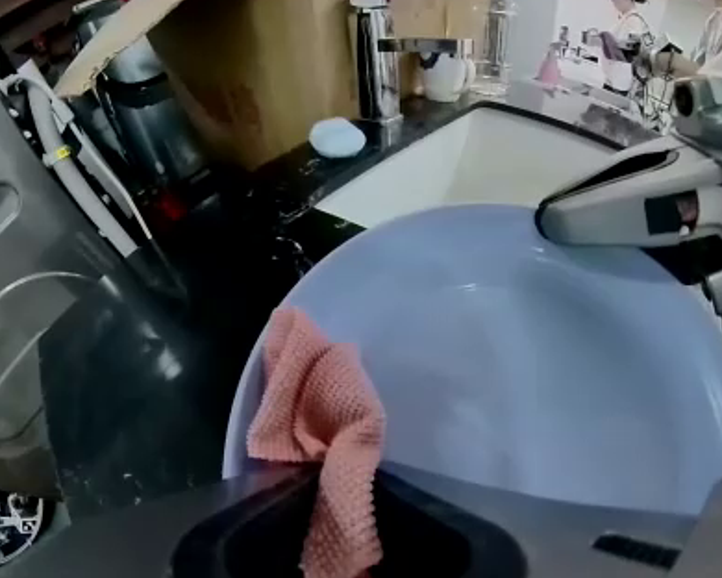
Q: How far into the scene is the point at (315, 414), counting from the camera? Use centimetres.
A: Around 9.9 cm
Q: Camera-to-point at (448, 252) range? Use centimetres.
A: Around 16.4 cm
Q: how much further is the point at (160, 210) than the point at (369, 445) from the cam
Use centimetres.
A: Around 54.9 cm
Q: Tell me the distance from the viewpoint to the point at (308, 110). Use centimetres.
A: Around 37.4 cm
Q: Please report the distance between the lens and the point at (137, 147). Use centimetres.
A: Around 89.3 cm
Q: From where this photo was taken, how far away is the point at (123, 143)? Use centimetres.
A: Around 93.1 cm
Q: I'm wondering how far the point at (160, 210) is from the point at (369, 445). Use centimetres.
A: Around 81.2 cm
